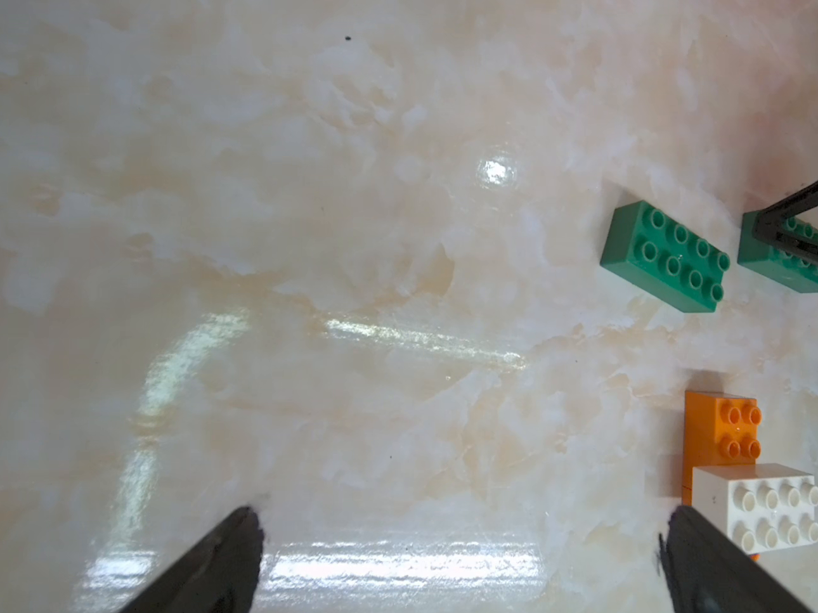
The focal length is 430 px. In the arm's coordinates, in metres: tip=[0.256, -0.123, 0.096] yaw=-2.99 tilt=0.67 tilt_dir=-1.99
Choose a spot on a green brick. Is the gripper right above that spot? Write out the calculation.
Green brick: at (654, 251)
Spot straight below the gripper: (386, 435)
Error right in the picture ~ 0.126 m
Error up in the picture ~ 0.075 m
Picture right, in the arm's axes = (cos(yaw), sin(yaw)) = (cos(-2.99), sin(-2.99)) = (-0.989, -0.151)
Picture up, in the arm's axes = (-sin(yaw), cos(yaw)) = (0.151, -0.989)
Move = error right * picture right + error up * picture up = 0.126 * (-0.989, -0.151) + 0.075 * (0.151, -0.989) = (-0.113, -0.093) m
New position = tip + move = (0.256, -0.123) + (-0.113, -0.093) = (0.143, -0.216) m
Distance to move = sqrt((-0.113)**2 + (-0.093)**2) = 0.146 m
Lined up (within 0.02 m)? 0.146 >= 0.02, so no
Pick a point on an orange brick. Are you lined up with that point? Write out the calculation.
Orange brick: at (722, 418)
Spot straight below the gripper: (386, 435)
Error right in the picture ~ 0.172 m
Error up in the picture ~ -0.004 m
Picture right, in the arm's axes = (cos(yaw), sin(yaw)) = (cos(-2.99), sin(-2.99)) = (-0.989, -0.151)
Picture up, in the arm's axes = (-sin(yaw), cos(yaw)) = (0.151, -0.989)
Move = error right * picture right + error up * picture up = 0.172 * (-0.989, -0.151) + (-0.004) * (0.151, -0.989) = (-0.171, -0.022) m
New position = tip + move = (0.256, -0.123) + (-0.171, -0.022) = (0.085, -0.145) m
Distance to move = sqrt((-0.171)**2 + (-0.022)**2) = 0.172 m
Lined up (within 0.02 m)? 0.172 >= 0.02, so no
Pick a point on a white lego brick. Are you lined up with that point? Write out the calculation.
White lego brick: at (760, 503)
Spot straight below the gripper: (386, 435)
Error right in the picture ~ 0.167 m
Error up in the picture ~ -0.037 m
Picture right, in the arm's axes = (cos(yaw), sin(yaw)) = (cos(-2.99), sin(-2.99)) = (-0.989, -0.151)
Picture up, in the arm's axes = (-sin(yaw), cos(yaw)) = (0.151, -0.989)
Move = error right * picture right + error up * picture up = 0.167 * (-0.989, -0.151) + (-0.037) * (0.151, -0.989) = (-0.171, 0.011) m
New position = tip + move = (0.256, -0.123) + (-0.171, 0.011) = (0.085, -0.112) m
Distance to move = sqrt((-0.171)**2 + 0.011**2) = 0.171 m
Lined up (within 0.02 m)? 0.171 >= 0.02, so no
